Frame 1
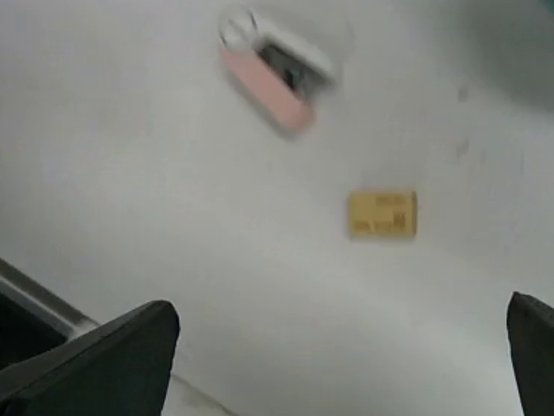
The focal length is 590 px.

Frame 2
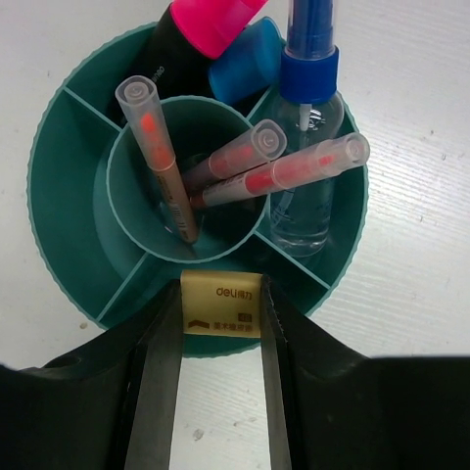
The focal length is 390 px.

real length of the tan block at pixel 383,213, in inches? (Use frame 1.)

About 1.4 in.

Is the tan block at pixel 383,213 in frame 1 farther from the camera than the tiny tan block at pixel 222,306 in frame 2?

Yes.

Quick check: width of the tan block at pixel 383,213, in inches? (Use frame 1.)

About 0.9 in.

